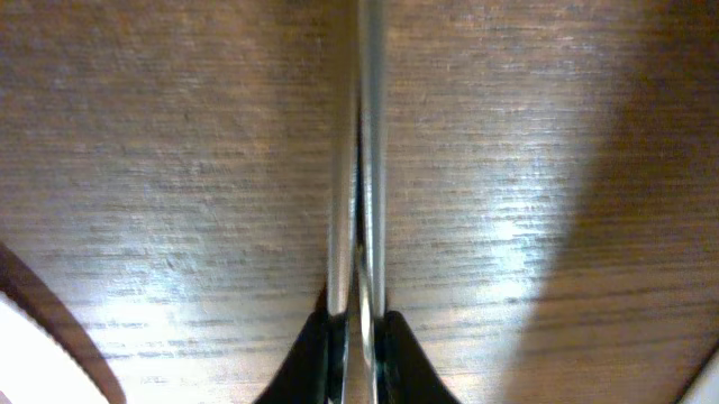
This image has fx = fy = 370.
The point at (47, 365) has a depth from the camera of 9 cm.
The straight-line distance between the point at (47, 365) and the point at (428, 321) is 10 cm.
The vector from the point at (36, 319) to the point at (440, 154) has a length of 11 cm.
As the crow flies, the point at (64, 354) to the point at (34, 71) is 7 cm.
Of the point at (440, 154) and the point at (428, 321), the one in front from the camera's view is the point at (440, 154).
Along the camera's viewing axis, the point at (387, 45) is 7 cm out.
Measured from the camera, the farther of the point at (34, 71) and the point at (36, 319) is the point at (36, 319).
